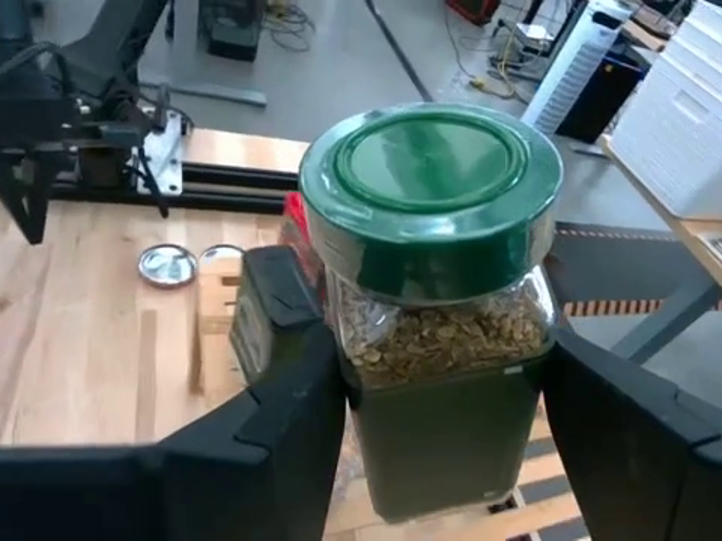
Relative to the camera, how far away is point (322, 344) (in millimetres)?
94

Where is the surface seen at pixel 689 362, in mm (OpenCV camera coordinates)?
(1354, 381, 1918)

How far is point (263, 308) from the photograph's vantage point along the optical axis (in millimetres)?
259

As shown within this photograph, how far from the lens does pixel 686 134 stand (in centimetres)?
91.4

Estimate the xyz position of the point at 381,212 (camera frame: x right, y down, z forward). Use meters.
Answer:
(0.003, -0.009, 0.076)

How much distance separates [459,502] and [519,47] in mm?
3919

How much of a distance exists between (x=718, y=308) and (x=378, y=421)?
2802 mm

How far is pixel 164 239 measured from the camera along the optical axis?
59.9 centimetres

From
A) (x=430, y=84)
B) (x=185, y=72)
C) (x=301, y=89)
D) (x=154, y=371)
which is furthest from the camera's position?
(x=430, y=84)

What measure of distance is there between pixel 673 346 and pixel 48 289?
2186 mm

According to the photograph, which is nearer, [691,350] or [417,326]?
[417,326]

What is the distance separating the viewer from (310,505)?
0.076m

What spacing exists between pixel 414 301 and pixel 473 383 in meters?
0.022

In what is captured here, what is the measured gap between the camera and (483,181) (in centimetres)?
7.9

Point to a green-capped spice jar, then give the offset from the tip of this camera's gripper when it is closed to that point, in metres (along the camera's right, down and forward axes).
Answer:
[433, 286], offset (-0.006, -0.016, -0.033)

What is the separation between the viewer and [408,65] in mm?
3090

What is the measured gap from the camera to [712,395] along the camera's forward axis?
5.988 feet

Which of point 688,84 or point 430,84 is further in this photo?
point 430,84
